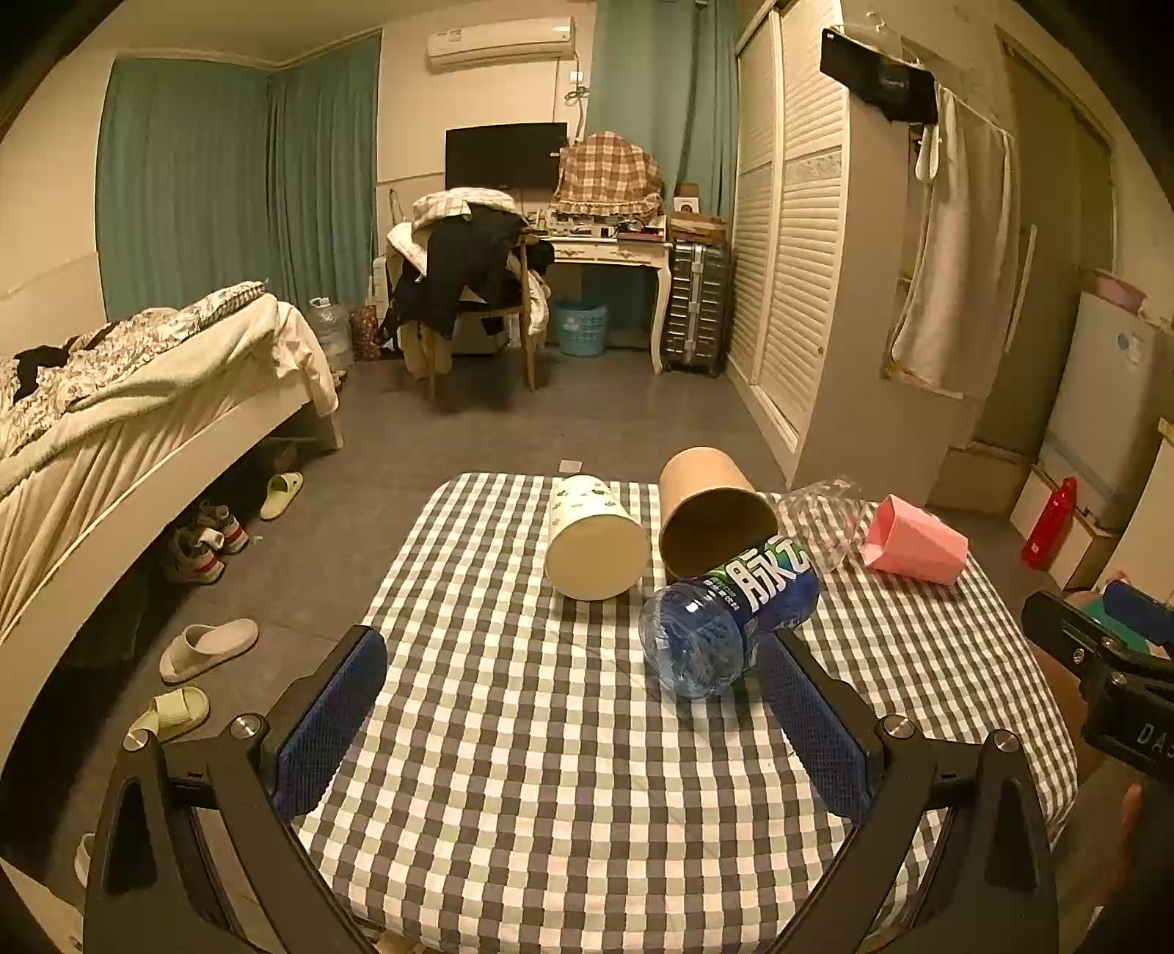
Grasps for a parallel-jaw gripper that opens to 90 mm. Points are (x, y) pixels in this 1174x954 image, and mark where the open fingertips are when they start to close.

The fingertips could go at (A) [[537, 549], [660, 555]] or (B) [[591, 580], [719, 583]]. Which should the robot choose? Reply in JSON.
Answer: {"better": "A", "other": "misses"}

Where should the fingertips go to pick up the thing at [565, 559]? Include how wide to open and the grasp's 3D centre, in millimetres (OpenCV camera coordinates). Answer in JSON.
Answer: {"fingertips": [[537, 538], [658, 554]], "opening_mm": 85, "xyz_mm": [19, 30, 311]}

